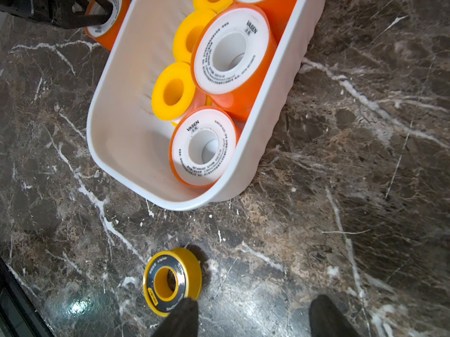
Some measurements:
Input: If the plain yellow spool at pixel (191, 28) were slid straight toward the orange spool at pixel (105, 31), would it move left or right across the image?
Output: left
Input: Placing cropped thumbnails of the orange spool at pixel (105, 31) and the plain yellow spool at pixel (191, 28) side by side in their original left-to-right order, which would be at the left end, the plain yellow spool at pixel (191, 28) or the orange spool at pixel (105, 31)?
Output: the orange spool
